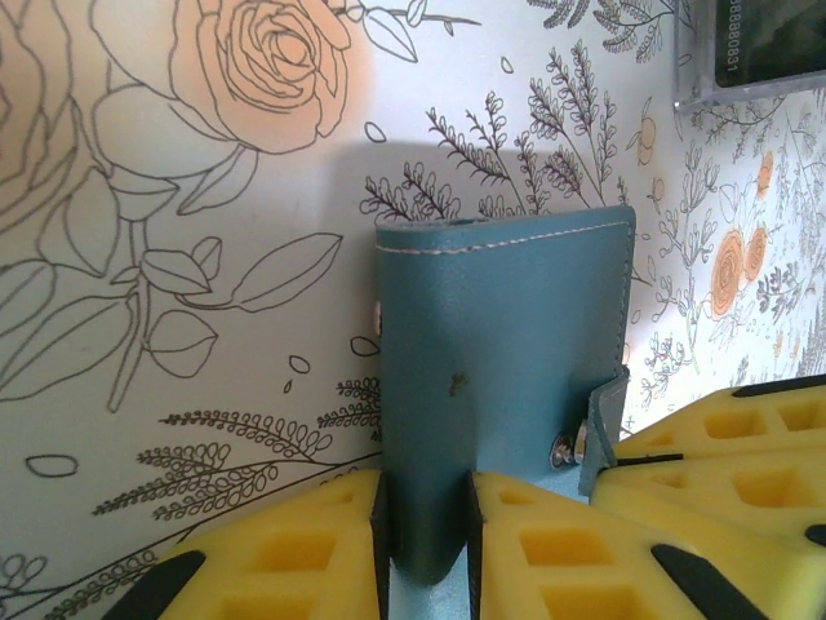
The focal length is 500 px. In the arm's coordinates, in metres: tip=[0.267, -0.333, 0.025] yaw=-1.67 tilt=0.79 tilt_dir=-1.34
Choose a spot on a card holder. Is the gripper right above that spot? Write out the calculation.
Card holder: at (505, 336)
Spot straight below the gripper: (427, 494)
Gap right in the picture ~ 0.011 m
Gap up in the picture ~ 0.030 m
Picture right, in the arm's axes = (cos(yaw), sin(yaw)) = (cos(-1.67), sin(-1.67)) = (-0.099, -0.995)
Picture up, in the arm's axes = (-sin(yaw), cos(yaw)) = (0.995, -0.099)
Move = gap right * picture right + gap up * picture up = 0.011 * (-0.099, -0.995) + 0.030 * (0.995, -0.099) = (0.029, -0.014) m
Goal = tip + move = (0.267, -0.333) + (0.029, -0.014) = (0.296, -0.347) m
Distance to move = sqrt(0.029**2 + (-0.014)**2) = 0.032 m
Lined up (within 0.02 m)? 0.032 >= 0.02, so no
